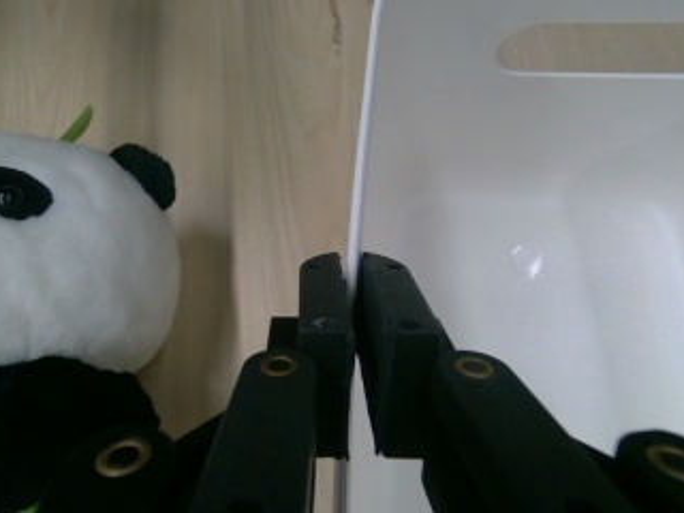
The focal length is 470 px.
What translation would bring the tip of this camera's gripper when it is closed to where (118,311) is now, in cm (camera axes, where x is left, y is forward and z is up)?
(8.2, 5.4, -1.4)

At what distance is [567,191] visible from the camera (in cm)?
25.0

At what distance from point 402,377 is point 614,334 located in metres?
0.199

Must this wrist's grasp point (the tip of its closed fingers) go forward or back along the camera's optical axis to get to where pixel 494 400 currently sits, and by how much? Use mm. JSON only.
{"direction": "back", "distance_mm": 49}

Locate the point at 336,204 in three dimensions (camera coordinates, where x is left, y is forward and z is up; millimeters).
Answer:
(3, 265, 30)

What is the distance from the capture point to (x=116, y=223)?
0.565 feet

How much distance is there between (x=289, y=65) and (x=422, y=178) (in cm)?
11.9

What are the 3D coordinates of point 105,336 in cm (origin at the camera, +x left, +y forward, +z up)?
(8.7, 16.4, -3.0)

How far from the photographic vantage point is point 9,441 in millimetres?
127

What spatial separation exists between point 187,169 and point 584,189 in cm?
21.8

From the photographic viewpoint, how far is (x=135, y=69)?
0.292m

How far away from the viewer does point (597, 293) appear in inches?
9.42

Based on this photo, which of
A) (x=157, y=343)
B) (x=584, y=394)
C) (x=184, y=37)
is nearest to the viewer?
(x=157, y=343)

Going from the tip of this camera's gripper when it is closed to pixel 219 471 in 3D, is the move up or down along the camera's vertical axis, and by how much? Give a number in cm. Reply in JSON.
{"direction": "down", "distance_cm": 1.7}

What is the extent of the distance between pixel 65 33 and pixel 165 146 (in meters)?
0.120

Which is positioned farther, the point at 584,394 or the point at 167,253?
the point at 584,394

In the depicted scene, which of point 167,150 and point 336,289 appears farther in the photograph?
point 167,150

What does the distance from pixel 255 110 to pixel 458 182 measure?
0.129 m

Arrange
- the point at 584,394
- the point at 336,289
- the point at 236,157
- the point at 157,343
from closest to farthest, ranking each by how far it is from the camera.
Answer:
the point at 336,289, the point at 157,343, the point at 584,394, the point at 236,157

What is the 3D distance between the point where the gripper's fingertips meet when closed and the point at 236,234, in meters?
0.159

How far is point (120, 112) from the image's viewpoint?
282 mm

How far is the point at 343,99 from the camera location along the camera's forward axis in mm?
285

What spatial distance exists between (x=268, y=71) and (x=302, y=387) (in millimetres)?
267

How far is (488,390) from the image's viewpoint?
0.215 ft

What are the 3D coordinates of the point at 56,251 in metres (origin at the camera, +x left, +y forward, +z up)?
(0.100, 0.155, 0.002)

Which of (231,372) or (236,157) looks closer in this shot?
(231,372)

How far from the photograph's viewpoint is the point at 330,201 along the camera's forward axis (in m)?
0.265
